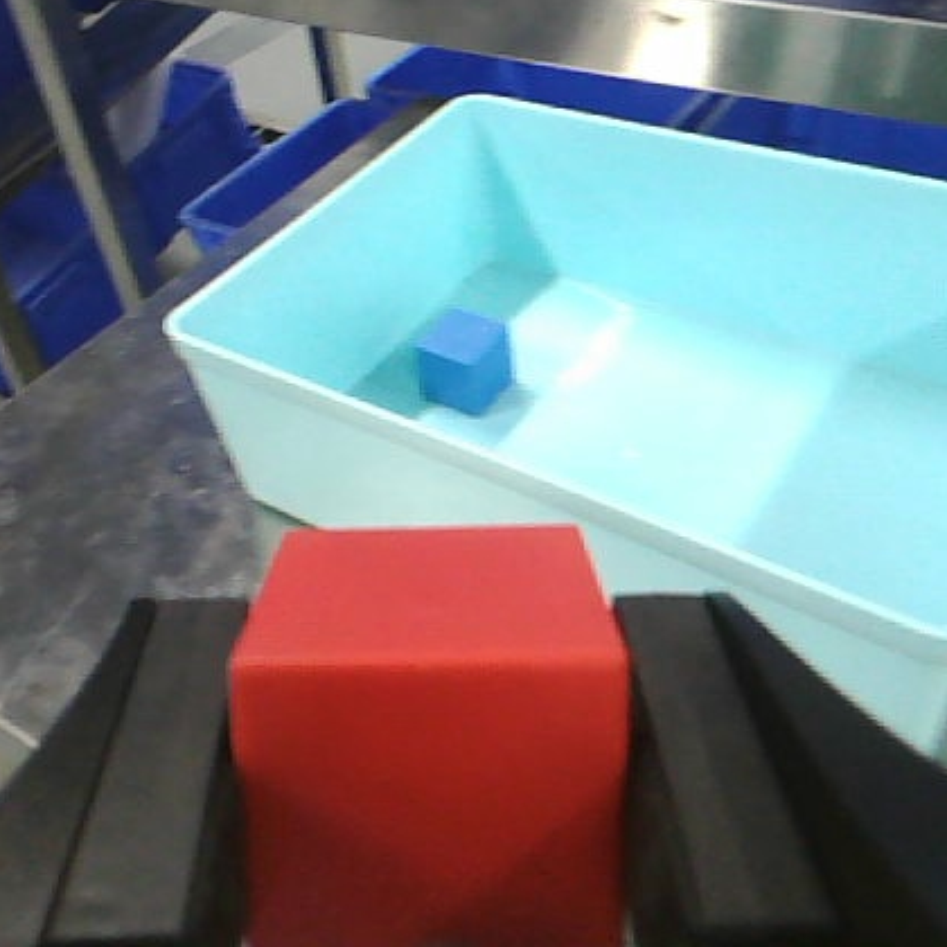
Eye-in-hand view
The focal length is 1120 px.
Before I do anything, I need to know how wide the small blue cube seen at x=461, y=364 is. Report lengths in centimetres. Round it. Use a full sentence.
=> The physical width of the small blue cube seen at x=461, y=364 comes out to 5 centimeters.
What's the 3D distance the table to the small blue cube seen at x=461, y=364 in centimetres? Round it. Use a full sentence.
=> The estimated distance from the small blue cube seen at x=461, y=364 to the table is 21 centimeters.
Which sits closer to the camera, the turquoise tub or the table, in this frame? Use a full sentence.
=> Weighing the turquoise tub against the table for camera distance, the nearer is the turquoise tub.
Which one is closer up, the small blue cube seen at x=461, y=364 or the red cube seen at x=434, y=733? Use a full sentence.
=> Depth-wise, of the small blue cube seen at x=461, y=364 and the red cube seen at x=434, y=733, the nearer is the red cube.
